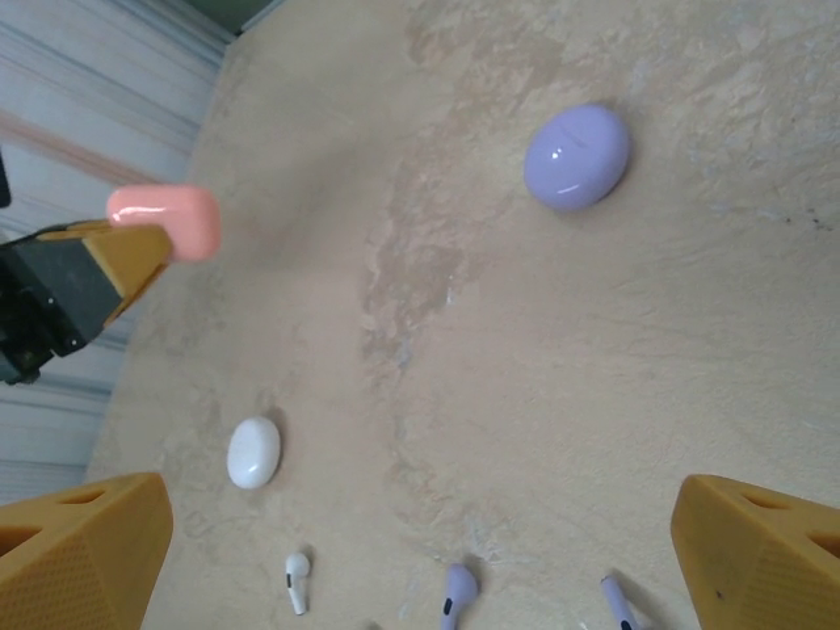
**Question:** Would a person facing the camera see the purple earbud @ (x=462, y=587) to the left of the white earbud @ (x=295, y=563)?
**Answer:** yes

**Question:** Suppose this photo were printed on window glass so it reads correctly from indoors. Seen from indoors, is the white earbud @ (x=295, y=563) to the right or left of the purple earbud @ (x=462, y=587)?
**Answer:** left

